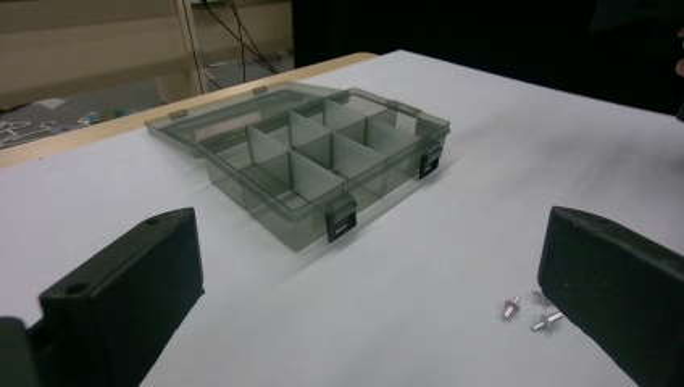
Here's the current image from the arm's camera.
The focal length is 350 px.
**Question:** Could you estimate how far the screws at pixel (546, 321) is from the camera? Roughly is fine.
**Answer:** 212 mm.

